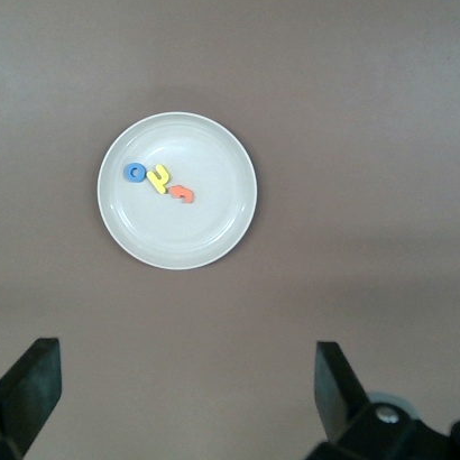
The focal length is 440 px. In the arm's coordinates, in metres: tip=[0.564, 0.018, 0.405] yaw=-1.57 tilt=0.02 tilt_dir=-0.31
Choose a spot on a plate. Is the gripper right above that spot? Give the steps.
Plate: pixel (171, 232)
Spot straight below the gripper: (207, 207)
Gap right in the picture ≈ -0.048 m
Gap up in the picture ≈ -0.032 m
Picture right, in the arm's axes = (cos(yaw), sin(yaw)) = (cos(-1.57), sin(-1.57)) = (0.001, -1.000)
Picture up, in the arm's axes = (-sin(yaw), cos(yaw)) = (1.000, 0.001)
Move = gap right * picture right + gap up * picture up = -0.048 * (0.001, -1.000) + (-0.032) * (1.000, 0.001) = (-0.032, 0.048) m
Goal = tip + move = (0.564, 0.018) + (-0.032, 0.048) = (0.532, 0.066) m
Distance to move = sqrt((-0.032)^2 + 0.048^2) = 0.058 m
Lined up (within 0.02 m)? 0.058 >= 0.02, so no
